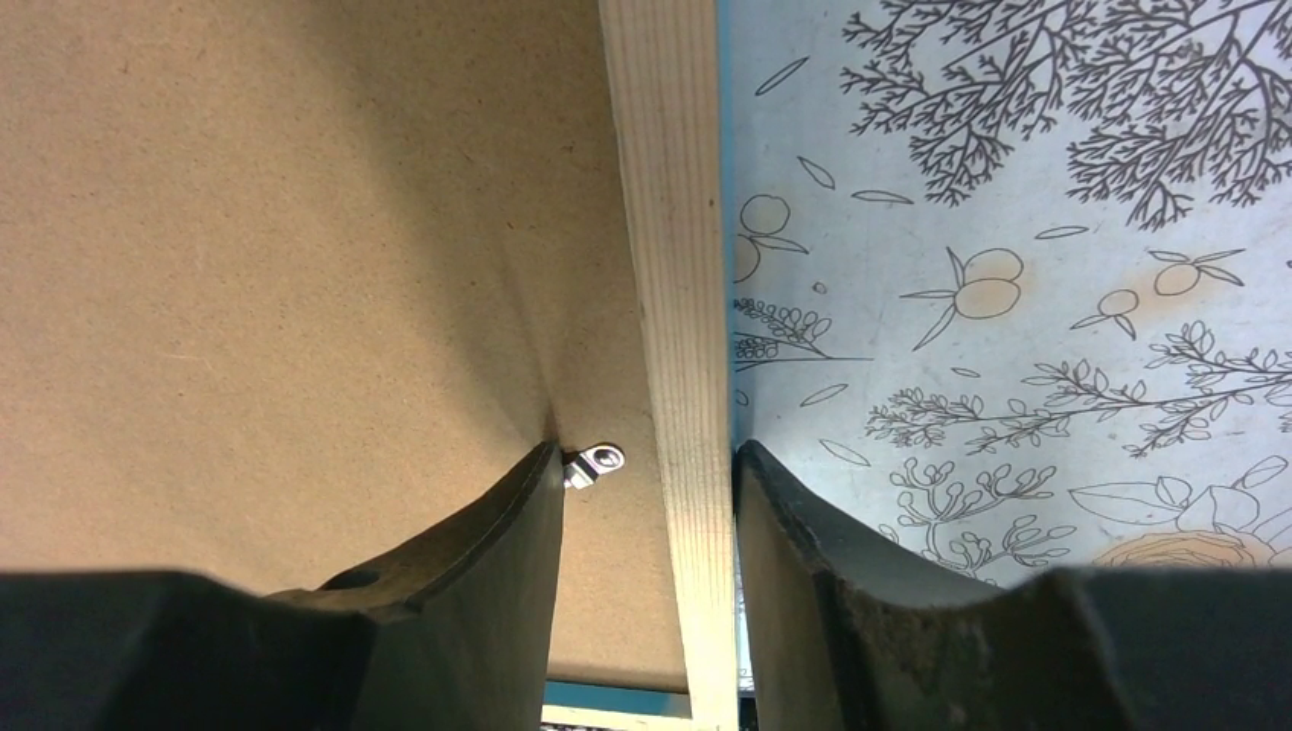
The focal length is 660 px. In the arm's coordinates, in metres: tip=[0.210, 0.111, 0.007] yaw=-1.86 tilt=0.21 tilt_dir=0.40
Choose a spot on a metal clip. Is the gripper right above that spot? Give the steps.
Metal clip: at (590, 463)
Spot straight below the gripper: (648, 453)
Gap right in the picture ~ -0.013 m
Gap up in the picture ~ -0.005 m
Picture right, in the arm's axes = (cos(yaw), sin(yaw)) = (cos(-1.86), sin(-1.86)) = (-0.285, -0.958)
Picture up, in the arm's axes = (-sin(yaw), cos(yaw)) = (0.958, -0.285)
Move = gap right * picture right + gap up * picture up = -0.013 * (-0.285, -0.958) + (-0.005) * (0.958, -0.285) = (-0.001, 0.014) m
Target = tip + move = (0.210, 0.111) + (-0.001, 0.014) = (0.209, 0.125) m
Distance to move = sqrt((-0.001)**2 + 0.014**2) = 0.014 m
Lined up (within 0.02 m)? 0.014 < 0.02, so yes
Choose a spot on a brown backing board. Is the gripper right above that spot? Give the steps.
Brown backing board: at (316, 265)
Spot straight below the gripper: (648, 453)
Gap right in the picture ~ -0.063 m
Gap up in the picture ~ 0.045 m
Picture right, in the arm's axes = (cos(yaw), sin(yaw)) = (cos(-1.86), sin(-1.86)) = (-0.285, -0.958)
Picture up, in the arm's axes = (-sin(yaw), cos(yaw)) = (0.958, -0.285)
Move = gap right * picture right + gap up * picture up = -0.063 * (-0.285, -0.958) + 0.045 * (0.958, -0.285) = (0.061, 0.048) m
Target = tip + move = (0.210, 0.111) + (0.061, 0.048) = (0.271, 0.159) m
Distance to move = sqrt(0.061**2 + 0.048**2) = 0.078 m
Lined up (within 0.02 m)? 0.078 >= 0.02, so no
